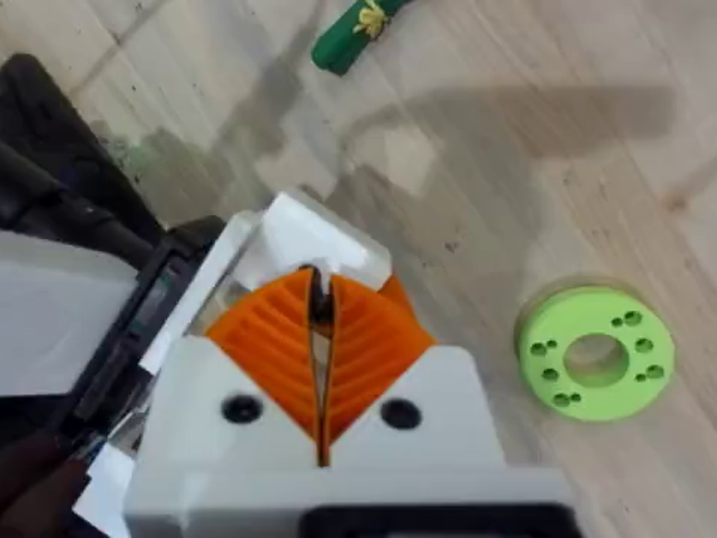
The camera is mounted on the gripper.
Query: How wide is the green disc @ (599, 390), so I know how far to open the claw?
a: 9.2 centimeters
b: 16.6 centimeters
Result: a
